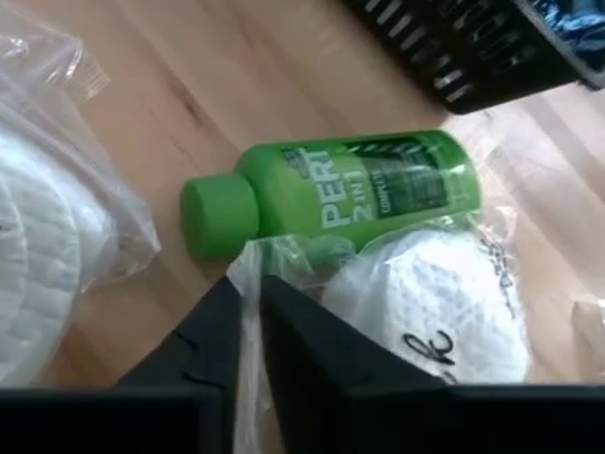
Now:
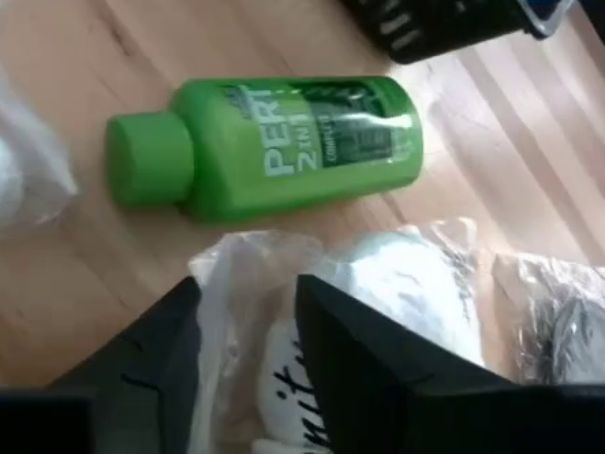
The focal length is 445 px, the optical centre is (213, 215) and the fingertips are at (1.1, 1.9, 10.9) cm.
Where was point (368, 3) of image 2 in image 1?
[420, 61]
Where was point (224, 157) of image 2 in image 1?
[285, 213]
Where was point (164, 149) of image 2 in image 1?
[232, 208]
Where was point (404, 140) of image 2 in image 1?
[459, 190]
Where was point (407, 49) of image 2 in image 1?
[462, 101]
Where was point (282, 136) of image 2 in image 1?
[337, 192]
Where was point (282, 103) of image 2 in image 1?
[337, 162]
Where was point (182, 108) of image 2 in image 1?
[247, 171]
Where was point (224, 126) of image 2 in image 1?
[285, 186]
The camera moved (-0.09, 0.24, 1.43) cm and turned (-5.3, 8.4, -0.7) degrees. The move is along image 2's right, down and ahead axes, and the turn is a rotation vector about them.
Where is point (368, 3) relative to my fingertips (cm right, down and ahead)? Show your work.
Match in image 1: (420, 61)
Lens distortion: small
Corrected for the turn = (420, 61) rotated by (5.3, -8.4, 0.7) degrees = (353, 26)
Parallax in y = 26 − 3 = 23 px
Pixels from centre = 26 − 215 = -189 px
Depth = (focal length × move down − pixels from centre × move ahead) / parallax = (445 × 0.24 − (-189) × 1.43) / 23 = (106.8 − (-270.27)) / 23 = 377.07 / 23 = 16.4 cm
Right of the camera = (x − centre x) × depth / focal length = (368 − 213) × 16.4 / 445 = 5.7 cm
Down from the camera = (y − centre y) × depth / focal length = (3 − 215) × 16.4 / 445 = -7.8 cm
From the fingertips = (right, down, depth) − fingertips = (5.7, -7.8, 16.4) − (1.1, 1.9, 10.9) = (4.6, -9.7, 5.5) cm
If I closed now, would that point be between the fingertips? no
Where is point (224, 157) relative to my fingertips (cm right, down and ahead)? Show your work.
Match in image 1: (285, 213)
Lens distortion: small
Corrected for the turn = (285, 213) rotated by (5.3, -8.4, 0.7) degrees = (220, 172)
Parallax in y = 172 − 157 = 15 px
Pixels from centre = 172 − 215 = -43 px
Depth = (focal length × move down − pixels from centre × move ahead) / parallax = (445 × 0.24 − (-43) × 1.43) / 15 = (106.8 − (-61.49)) / 15 = 168.29 / 15 = 11.2 cm
Right of the camera = (x − centre x) × depth / focal length = (224 − 213) × 11.2 / 445 = 0.3 cm
Down from the camera = (y − centre y) × depth / focal length = (157 − 215) × 11.2 / 445 = -1.5 cm
From the fingertips = (right, down, depth) − fingertips = (0.3, -1.5, 11.2) − (1.1, 1.9, 10.9) = (-0.8, -3.4, 0.3) cm
If I closed now, would that point be between the fingertips? no
